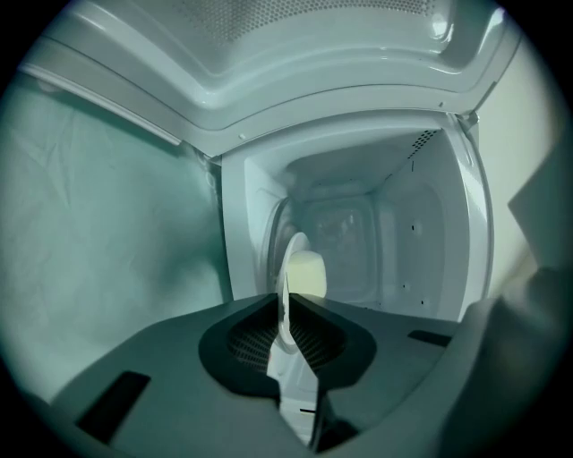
Input: Would you say the dish at (304,273) sits under 7 centimetres away from the camera?
Output: No.
Input: If I'm looking through this camera, how far away is the spot at (218,217) (cm)?
Output: 13.8
Input: The spot at (320,140) is how far from the camera (cm)?
Output: 9.6
